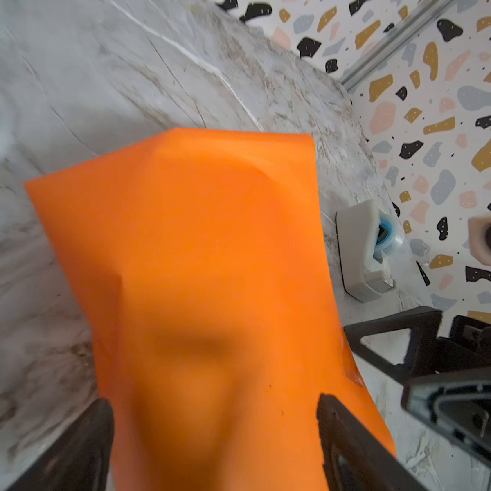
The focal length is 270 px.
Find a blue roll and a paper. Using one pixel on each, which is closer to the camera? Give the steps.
Blue roll: at (391, 236), depth ≈ 32.9 cm
Paper: at (191, 255), depth ≈ 12.0 cm
Comparison: 12.0 < 32.9
Answer: paper
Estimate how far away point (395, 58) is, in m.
0.582
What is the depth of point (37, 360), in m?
0.140
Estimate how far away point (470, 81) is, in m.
0.505
